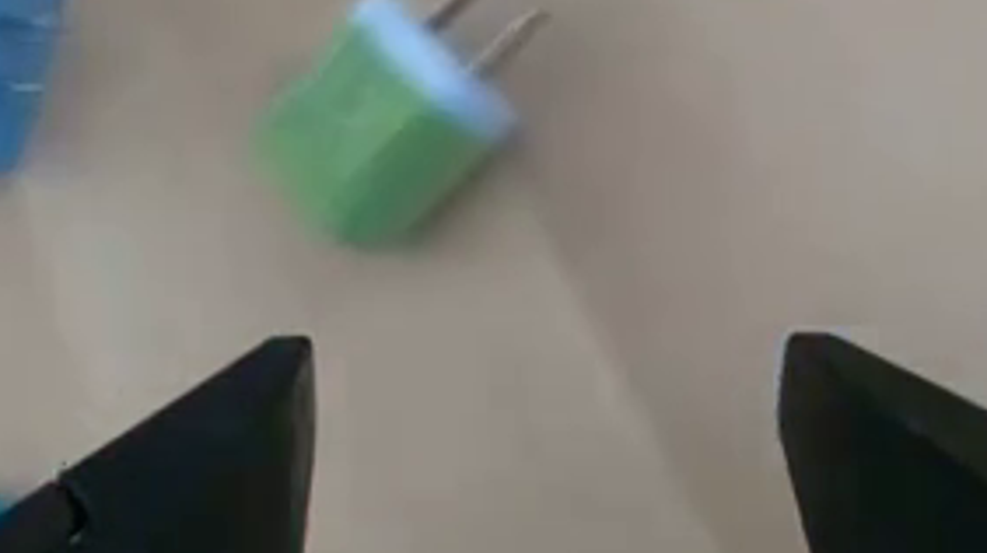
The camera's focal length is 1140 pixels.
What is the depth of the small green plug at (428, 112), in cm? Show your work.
Physical size ≈ 3.0 cm
Endpoints: (343, 31), (480, 161)
Size in the image = √((480 - 343)² + (161 - 31)²) = 189 px
Distance = focal length · physical size / size in the image = 1140 · 3.0 / 189 = 18.1 cm
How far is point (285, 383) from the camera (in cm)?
9.3
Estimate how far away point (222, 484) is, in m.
0.076
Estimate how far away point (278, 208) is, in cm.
21.4
